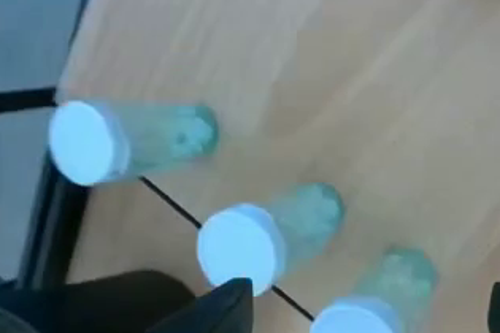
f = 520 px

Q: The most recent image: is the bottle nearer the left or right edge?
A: left
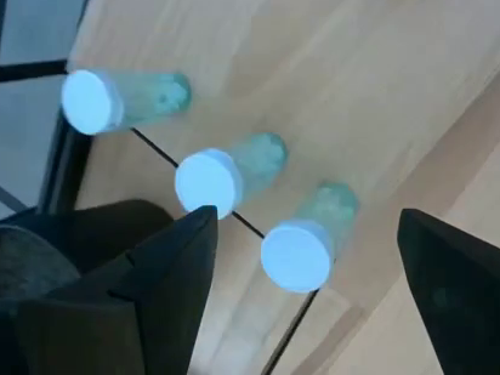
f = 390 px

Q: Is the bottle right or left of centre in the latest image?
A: left
